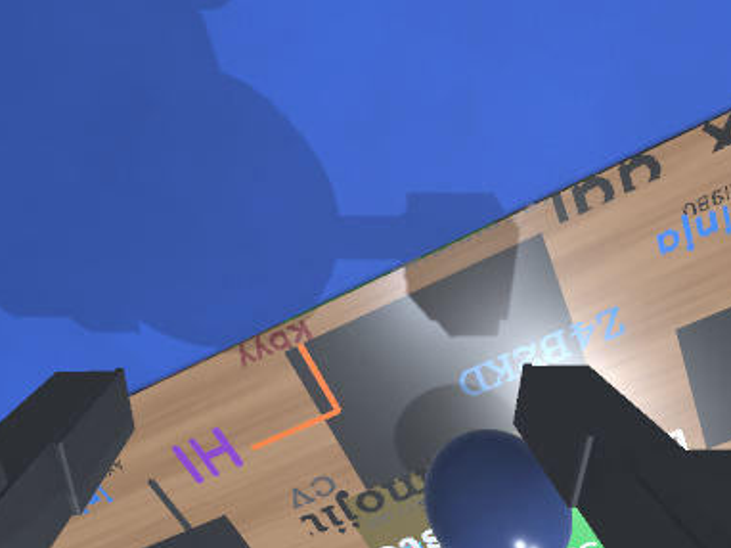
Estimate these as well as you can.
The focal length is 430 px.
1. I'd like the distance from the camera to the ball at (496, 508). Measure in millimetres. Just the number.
116
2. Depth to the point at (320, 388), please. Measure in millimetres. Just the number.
142
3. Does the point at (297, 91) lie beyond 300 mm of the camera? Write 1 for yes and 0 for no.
0
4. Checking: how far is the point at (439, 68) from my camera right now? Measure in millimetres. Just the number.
120
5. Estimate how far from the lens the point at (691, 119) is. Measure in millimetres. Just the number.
131
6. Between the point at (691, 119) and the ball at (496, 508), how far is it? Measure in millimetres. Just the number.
120
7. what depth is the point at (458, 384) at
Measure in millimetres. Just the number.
146
